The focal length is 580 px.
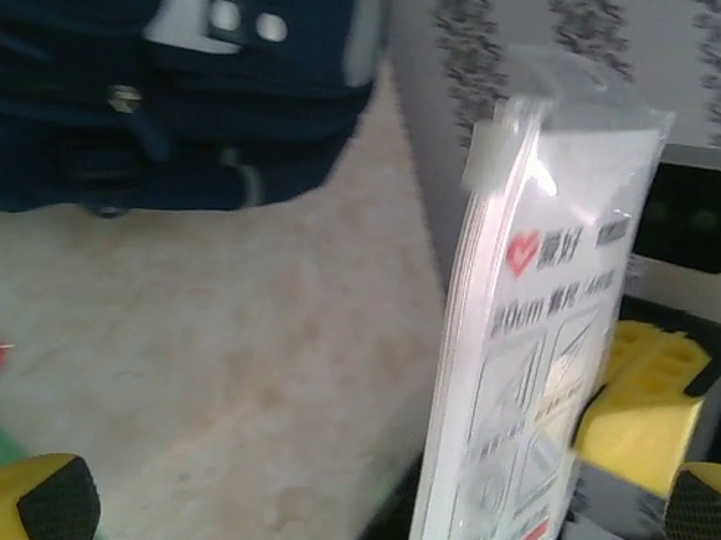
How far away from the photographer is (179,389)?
33.8cm

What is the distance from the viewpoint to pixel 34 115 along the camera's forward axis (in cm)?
23.6

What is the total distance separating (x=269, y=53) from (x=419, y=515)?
284mm

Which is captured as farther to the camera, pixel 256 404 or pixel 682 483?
pixel 256 404

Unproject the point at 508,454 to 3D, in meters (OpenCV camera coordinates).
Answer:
(0.036, 0.045, 0.140)

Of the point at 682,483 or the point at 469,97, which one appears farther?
the point at 469,97

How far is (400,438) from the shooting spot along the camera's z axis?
0.557 m

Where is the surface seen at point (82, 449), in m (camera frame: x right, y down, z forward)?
(-0.135, 0.087, 0.281)

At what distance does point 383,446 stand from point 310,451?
11.6 centimetres

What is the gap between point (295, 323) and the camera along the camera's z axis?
44.0 centimetres

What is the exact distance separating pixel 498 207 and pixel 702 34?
0.608 meters

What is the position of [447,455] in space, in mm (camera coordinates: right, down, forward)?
(18, 39, 122)

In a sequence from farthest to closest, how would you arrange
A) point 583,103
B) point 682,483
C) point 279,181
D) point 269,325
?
point 269,325 → point 279,181 → point 583,103 → point 682,483

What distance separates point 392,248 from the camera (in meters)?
0.597

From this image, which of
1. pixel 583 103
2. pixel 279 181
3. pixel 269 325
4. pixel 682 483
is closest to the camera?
pixel 682 483

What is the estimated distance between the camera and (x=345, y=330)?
0.500 m

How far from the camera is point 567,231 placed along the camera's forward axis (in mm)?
122

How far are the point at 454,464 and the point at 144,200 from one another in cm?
22.2

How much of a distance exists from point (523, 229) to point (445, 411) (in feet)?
0.132

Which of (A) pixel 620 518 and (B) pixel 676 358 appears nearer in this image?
(B) pixel 676 358

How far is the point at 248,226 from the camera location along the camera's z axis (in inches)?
16.07

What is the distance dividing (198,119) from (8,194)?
10.7 cm

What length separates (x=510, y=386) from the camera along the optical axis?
0.420 feet
